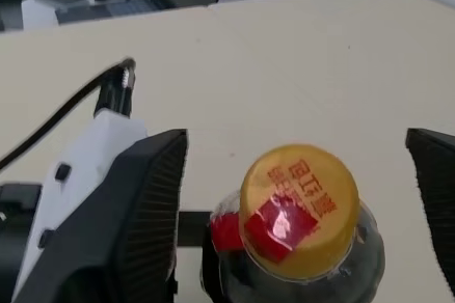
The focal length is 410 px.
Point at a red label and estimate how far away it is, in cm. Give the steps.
Pixel: (279, 224)
Endpoints: (255, 248), (300, 205)
Size in pixels = sqrt((300 - 255)^2 + (248 - 205)^2) = 62 px
Real size ≈ 1.6 cm
Distance from the camera = focal length * real size / size in pixels = 410 * 1.6 / 62 = 10.6 cm
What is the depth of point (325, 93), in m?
0.43
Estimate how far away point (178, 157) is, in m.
0.10
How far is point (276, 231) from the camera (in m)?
0.10
